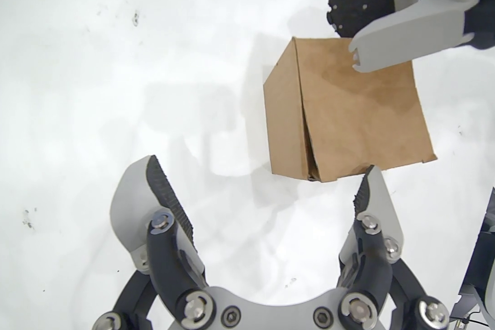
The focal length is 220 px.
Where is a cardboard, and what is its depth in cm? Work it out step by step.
Position in the image: (333, 120)
Opposite edges: (328, 39), (356, 174)
Size in the image = √((356 − 328)² + (174 − 39)²) = 138 px
Real size ≈ 7.8 cm
Distance from the camera = focal length × real size ÷ size in the image = 220 × 7.8 ÷ 138 = 12.4 cm
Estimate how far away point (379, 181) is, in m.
0.10
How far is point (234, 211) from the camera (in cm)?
18.9
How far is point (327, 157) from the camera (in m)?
0.12
